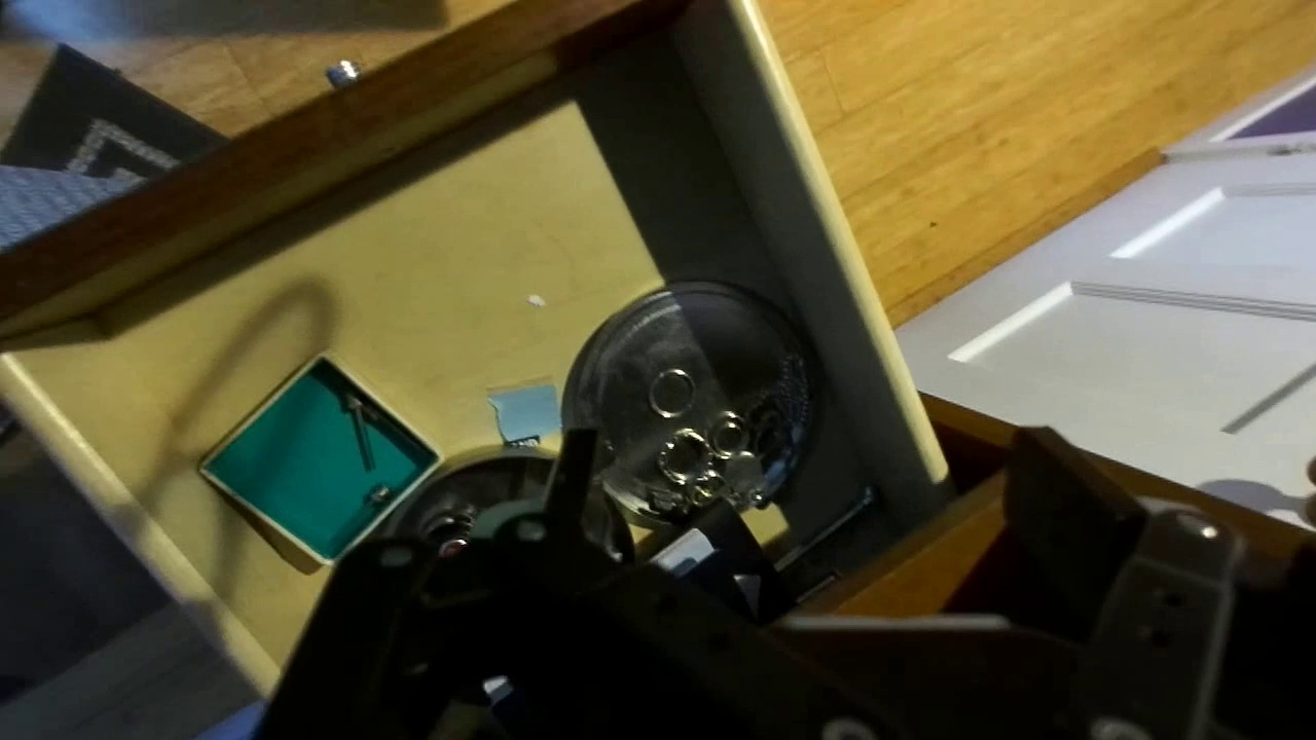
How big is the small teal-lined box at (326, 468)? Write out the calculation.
Actual size ~ 7.2 cm
Edges: (258, 407), (381, 518)
Size in pixels = sqrt((381 - 258)**2 + (518 - 407)**2) = 166 px
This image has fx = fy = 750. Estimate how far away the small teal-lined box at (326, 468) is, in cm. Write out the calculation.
Distance = focal length * actual size / size in pixels = 750 * 7.2 / 166 = 32.5 cm
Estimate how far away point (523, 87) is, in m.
0.311
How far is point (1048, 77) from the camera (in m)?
1.565
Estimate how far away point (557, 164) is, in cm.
34.8
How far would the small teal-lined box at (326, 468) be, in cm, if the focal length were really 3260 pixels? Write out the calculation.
Distance = focal length * actual size / size in pixels = 3260 * 7.2 / 166 = 141.4 cm
